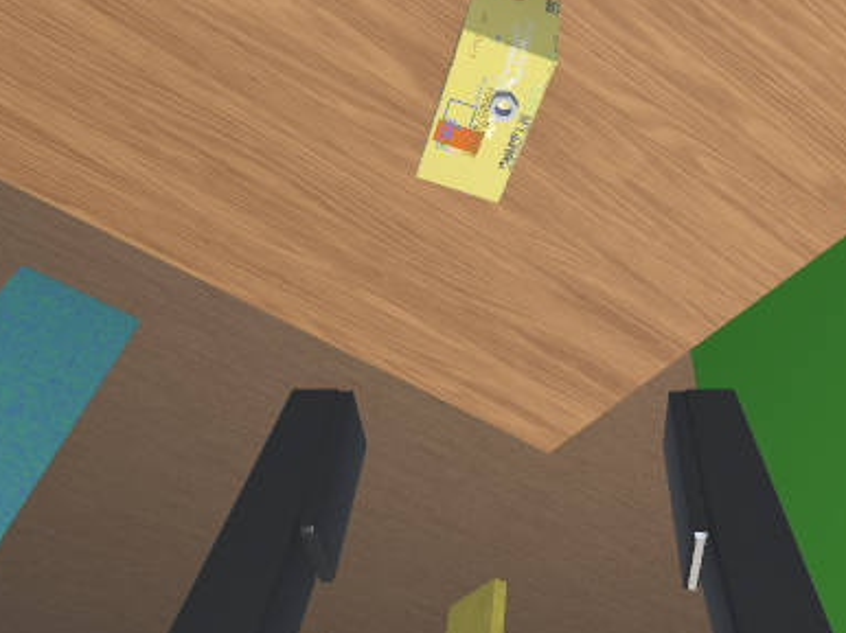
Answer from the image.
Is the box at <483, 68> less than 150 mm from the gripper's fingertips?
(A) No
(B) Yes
(A) No
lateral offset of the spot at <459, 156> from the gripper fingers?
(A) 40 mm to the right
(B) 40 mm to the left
(B) 40 mm to the left
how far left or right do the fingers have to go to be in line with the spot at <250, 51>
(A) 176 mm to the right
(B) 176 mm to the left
(B) 176 mm to the left
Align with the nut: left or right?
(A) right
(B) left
(B) left
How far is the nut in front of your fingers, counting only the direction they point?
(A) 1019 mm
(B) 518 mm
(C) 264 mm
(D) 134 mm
(C) 264 mm
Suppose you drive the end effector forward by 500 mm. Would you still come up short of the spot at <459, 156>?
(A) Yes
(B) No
(B) No
